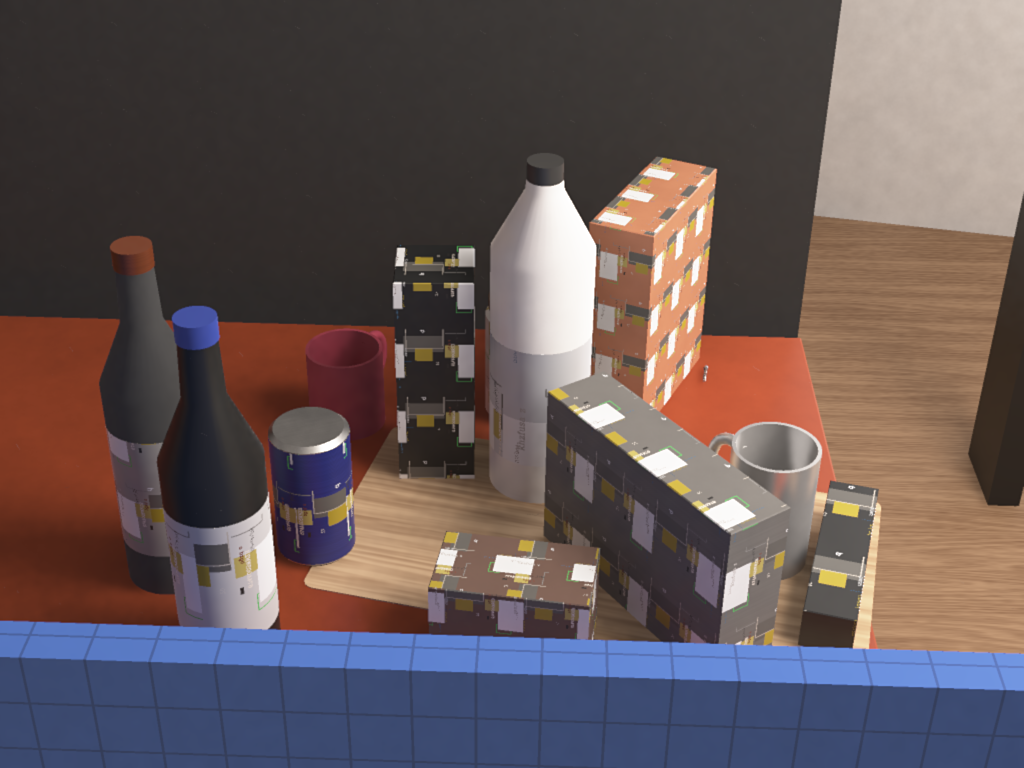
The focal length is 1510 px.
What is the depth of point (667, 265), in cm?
137.9
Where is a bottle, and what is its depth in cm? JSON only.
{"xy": [140, 411], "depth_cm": 114.1}
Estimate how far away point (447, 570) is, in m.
1.146
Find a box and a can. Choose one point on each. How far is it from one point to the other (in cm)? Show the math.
Box: at (435, 360), depth ≈ 130.7 cm
Can: at (312, 485), depth ≈ 121.9 cm
Difference in the image plane ≈ 13.9 cm
Depth difference = 130.7 - 121.9 = 8.8 cm
Straight-line distance = √(difference in the image plane² + depth difference²) = √(13.9² + 8.8²) = 16.5 cm
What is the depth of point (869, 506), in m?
1.287
